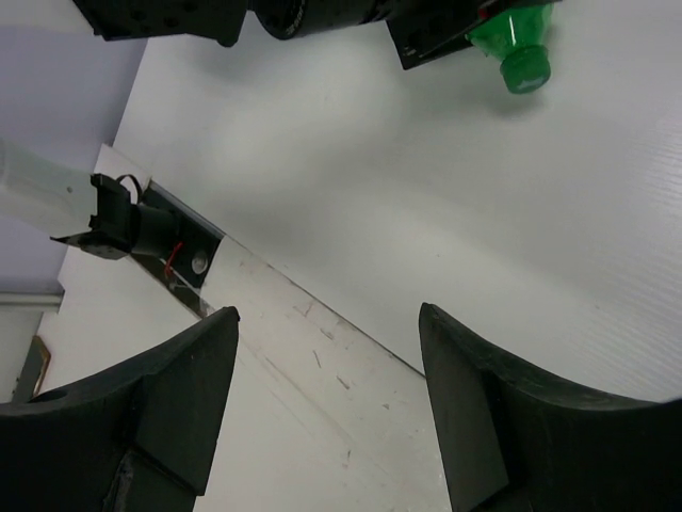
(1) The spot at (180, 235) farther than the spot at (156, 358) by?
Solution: 46.4 cm.
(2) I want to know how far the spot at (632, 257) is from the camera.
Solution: 27.3 cm.
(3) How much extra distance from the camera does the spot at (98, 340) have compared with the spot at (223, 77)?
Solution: 12.6 cm.
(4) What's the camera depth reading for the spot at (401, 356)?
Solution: 36.4 cm.
